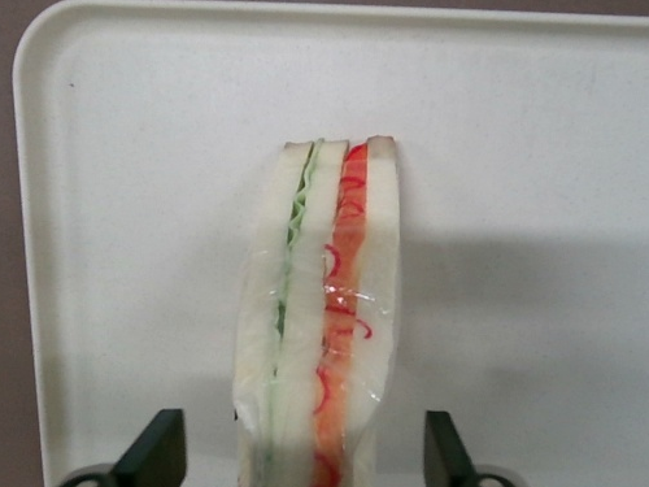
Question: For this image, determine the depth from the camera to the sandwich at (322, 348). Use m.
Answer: 0.145

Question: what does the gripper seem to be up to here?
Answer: it looks like it's lining up to pick up a wrapped sandwich from a tray.

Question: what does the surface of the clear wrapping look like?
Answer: shiny with small glare spots

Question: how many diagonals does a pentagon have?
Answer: a pentagon has five diagonals.

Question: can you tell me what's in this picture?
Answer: a wrapped sandwich with green and orange-red fillings sits on an off-white tray, with two dark gripper fingers at the bottom edge.

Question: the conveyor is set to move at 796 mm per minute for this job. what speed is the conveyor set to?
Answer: 796 mm per minute

